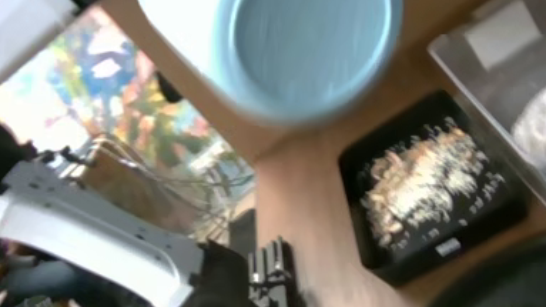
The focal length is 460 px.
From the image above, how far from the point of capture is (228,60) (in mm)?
122

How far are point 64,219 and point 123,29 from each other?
22.56 inches

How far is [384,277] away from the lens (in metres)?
0.50

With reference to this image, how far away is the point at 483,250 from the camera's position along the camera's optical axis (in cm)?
47.1

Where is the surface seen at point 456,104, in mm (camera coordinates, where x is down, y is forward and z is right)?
(-69, 658, 263)

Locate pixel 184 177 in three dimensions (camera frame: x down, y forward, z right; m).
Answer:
(0.150, 2.862, -0.544)

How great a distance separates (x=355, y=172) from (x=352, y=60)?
1.943 feet

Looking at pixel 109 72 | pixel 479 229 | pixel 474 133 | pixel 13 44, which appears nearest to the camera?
pixel 13 44

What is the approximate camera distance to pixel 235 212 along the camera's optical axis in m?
2.84

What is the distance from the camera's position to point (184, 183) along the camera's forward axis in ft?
9.35

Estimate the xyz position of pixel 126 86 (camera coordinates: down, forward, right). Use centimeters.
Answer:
(-39.1, 270.7, -85.6)

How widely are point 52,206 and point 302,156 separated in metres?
0.54

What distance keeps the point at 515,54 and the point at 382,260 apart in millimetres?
347

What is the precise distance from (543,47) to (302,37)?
632 millimetres

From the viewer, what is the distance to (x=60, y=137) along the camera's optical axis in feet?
8.72

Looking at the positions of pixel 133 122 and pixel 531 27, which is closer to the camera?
pixel 531 27

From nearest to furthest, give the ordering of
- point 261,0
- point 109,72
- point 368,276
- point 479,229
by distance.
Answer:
point 261,0, point 479,229, point 368,276, point 109,72

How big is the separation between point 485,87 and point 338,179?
0.26 m

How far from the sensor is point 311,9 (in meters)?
0.12

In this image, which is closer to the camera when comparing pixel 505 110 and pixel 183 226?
pixel 505 110

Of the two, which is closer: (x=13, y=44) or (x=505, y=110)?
(x=13, y=44)

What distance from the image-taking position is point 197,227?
288.6 centimetres

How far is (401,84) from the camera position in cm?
84.1
